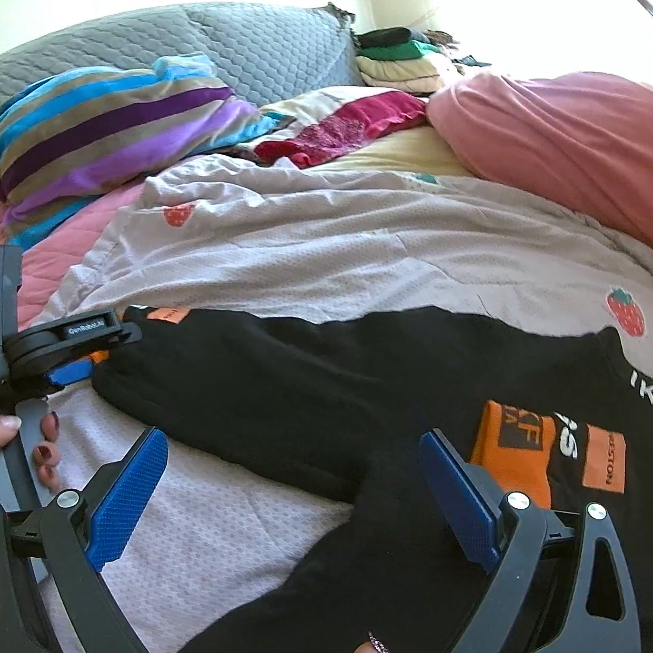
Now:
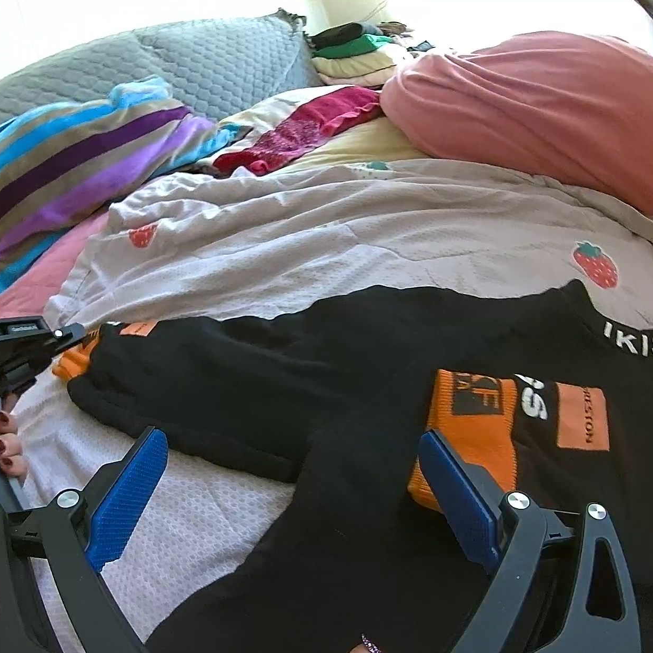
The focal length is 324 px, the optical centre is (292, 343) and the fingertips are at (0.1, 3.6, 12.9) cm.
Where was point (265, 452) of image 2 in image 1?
[316, 467]
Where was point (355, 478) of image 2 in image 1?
[408, 502]
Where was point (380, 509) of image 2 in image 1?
[427, 533]
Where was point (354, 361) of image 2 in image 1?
[408, 382]
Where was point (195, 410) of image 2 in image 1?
[236, 413]
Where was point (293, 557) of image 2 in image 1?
[343, 577]
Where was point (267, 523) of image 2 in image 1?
[311, 540]
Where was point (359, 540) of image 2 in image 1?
[406, 562]
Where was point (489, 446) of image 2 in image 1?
[528, 479]
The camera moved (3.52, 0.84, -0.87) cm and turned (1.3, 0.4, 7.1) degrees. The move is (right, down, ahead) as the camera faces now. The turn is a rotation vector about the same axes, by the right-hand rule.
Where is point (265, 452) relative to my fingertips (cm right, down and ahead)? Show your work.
In image 1: (316, 467)
Lens distortion: small
Corrected for the turn = (316, 467) rotated by (-1.3, -0.4, -7.1) degrees = (330, 472)
Disparity in x = 330 - 265 = 65 px
Pixels from centre = 330 - 292 = 38 px
Depth = (focal length · move right - pixels from centre · move ahead) / disparity = (324 · 3.52 - 38 · (-0.87)) / 65 = (1140.48 - (-33.06)) / 65 = 1173.54 / 65 = 18.1 cm
Right of the camera ≈ -1.6 cm
Down from the camera ≈ 6.3 cm
Offset = (right, down, depth) - fingertips = (-1.6, 6.3, 18.1) - (0.1, 3.6, 12.9) = (-1.7, 2.7, 5.2) cm
Would the fingertips close on that exact spot? no
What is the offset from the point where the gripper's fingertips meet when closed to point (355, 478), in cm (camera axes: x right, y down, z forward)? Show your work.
In image 1: (408, 502)
Lens distortion: too large to triangulate
Depth ≈ 14.6 cm
Right of the camera ≈ 3.0 cm
Down from the camera ≈ 6.6 cm
Offset = (right, down, depth) - fingertips = (3.0, 6.6, 14.6) - (0.1, 3.6, 12.9) = (2.9, 3.0, 1.7) cm
Would the fingertips close on that exact spot? no
